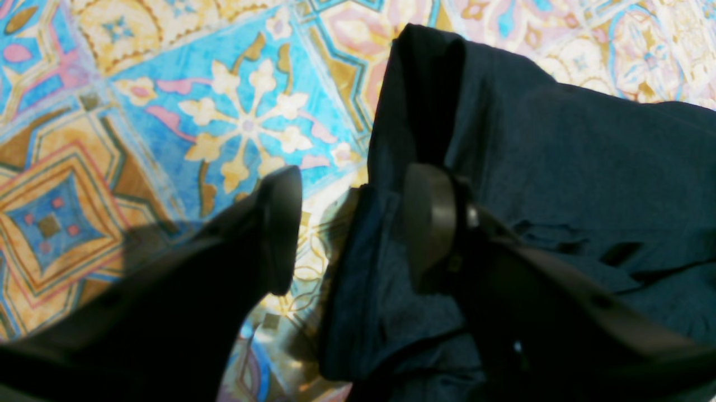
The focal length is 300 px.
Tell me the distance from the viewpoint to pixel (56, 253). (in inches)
4.9 in, roughly.
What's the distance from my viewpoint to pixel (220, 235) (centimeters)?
I'd say 7.7 cm.
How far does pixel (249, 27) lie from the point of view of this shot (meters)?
Around 0.145 m.
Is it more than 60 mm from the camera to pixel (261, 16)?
yes
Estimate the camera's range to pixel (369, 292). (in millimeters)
It's about 152 mm away.
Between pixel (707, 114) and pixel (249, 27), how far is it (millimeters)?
324 mm
